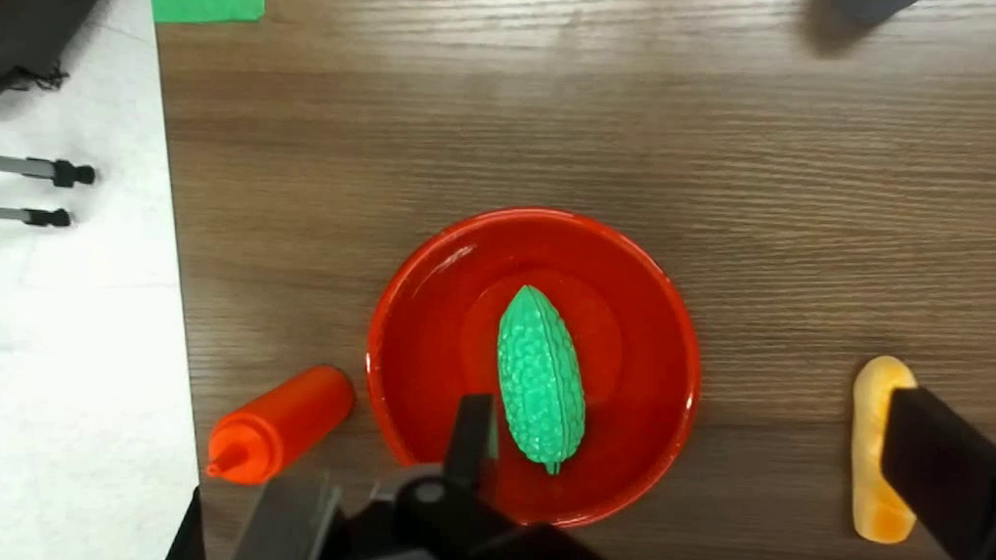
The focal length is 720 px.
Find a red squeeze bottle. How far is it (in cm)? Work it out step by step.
Location: (295, 414)
Edges: (260, 397), (297, 459)
Size in pixels = sqrt((297 - 260)^2 + (459 - 397)^2) = 72 px
Real size: about 3.4 cm
Distance from the camera = focal length * real size / size in pixels = 720 * 3.4 / 72 = 34.0 cm
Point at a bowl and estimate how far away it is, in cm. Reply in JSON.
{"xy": [646, 356], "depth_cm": 37.0}
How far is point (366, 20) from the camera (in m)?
0.365
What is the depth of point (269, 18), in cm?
36.9
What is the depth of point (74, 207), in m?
1.221
